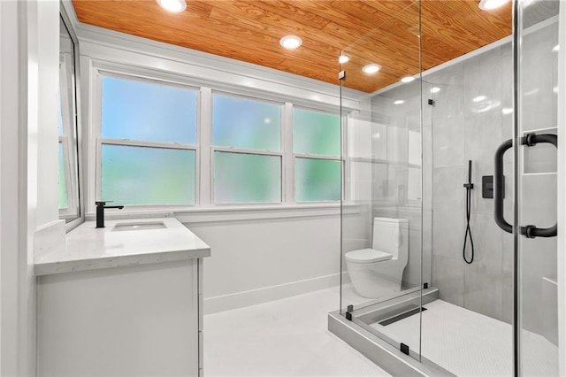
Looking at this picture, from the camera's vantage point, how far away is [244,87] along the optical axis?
2.68 meters

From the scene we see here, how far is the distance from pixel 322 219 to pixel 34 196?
2.61m

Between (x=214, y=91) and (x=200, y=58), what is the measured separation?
11.8 inches

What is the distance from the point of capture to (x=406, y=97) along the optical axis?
2.31m

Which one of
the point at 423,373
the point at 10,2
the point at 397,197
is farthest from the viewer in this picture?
the point at 397,197

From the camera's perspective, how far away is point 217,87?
2.59m

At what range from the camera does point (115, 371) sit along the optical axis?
0.95 meters

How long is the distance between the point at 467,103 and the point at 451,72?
0.32m

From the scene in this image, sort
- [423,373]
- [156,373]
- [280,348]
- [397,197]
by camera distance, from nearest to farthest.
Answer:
[156,373], [423,373], [280,348], [397,197]

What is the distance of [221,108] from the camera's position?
2.68 meters

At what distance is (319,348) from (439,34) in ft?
8.37

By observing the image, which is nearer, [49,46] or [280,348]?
[49,46]

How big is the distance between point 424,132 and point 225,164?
1841mm

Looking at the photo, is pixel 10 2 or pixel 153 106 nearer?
pixel 10 2

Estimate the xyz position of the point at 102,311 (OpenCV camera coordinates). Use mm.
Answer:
(-621, 424, 933)

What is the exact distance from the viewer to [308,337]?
2.06 metres

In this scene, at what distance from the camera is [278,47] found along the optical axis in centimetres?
236

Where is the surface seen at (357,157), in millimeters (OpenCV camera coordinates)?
(721, -295, 2621)

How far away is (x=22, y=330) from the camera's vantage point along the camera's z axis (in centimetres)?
78

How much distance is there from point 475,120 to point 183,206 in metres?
2.66

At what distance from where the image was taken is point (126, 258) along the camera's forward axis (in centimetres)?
96

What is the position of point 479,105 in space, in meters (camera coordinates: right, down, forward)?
(1.68, -0.70, 2.31)

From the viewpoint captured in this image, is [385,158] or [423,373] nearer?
[423,373]
